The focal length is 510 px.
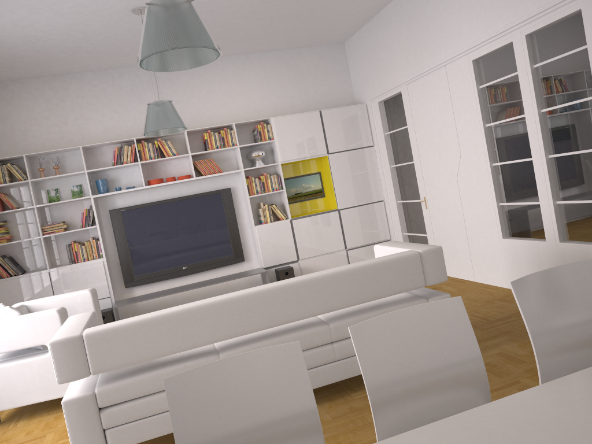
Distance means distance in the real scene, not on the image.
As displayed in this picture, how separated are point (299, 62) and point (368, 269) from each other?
5.04 metres

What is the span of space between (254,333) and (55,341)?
4.04ft

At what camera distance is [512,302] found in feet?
15.9

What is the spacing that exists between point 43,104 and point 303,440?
21.1 feet

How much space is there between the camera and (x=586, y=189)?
4.20m

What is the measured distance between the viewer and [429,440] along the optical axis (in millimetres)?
1381

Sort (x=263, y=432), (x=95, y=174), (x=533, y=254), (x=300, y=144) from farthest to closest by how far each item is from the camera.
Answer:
(x=300, y=144) > (x=95, y=174) > (x=533, y=254) > (x=263, y=432)

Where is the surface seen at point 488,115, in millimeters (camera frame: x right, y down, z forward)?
(1944, -961, 5168)

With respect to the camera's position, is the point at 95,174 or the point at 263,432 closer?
the point at 263,432

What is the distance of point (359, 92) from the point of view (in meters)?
7.80

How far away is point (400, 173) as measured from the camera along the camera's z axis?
25.0 ft

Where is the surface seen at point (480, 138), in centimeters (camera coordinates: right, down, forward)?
(190, -75, 529)

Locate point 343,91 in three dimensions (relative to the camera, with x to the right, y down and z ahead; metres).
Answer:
(0.74, -1.86, 7.95)

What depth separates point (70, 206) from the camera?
677cm

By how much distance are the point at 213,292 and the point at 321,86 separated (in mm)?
3491

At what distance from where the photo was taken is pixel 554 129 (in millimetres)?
4398

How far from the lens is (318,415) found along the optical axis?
1733 mm

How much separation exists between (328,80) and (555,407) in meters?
6.94

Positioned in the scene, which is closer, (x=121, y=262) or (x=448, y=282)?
(x=448, y=282)

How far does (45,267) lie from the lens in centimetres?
668

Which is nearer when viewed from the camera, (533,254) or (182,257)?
(533,254)

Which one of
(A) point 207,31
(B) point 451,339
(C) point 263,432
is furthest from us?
(A) point 207,31

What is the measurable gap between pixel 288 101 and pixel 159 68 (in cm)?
488
